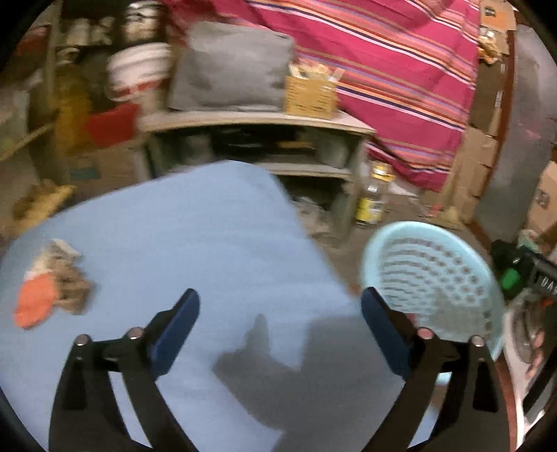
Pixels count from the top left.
Estimate the distance between the camera and point (451, 311). (in centimetres)
Answer: Around 27.3 centimetres
Estimate the distance between the camera and point (414, 304). (in centimetres)
Answer: Around 35.6 centimetres
Estimate the distance between the camera and point (392, 99). (in centimetres)
Answer: Around 83.2 centimetres
Estimate the distance between the camera and point (424, 216). (in centimetres)
Answer: Around 122.2 centimetres
Estimate the distance between the camera and point (234, 95). (in centimetres)
Answer: Around 62.0 centimetres
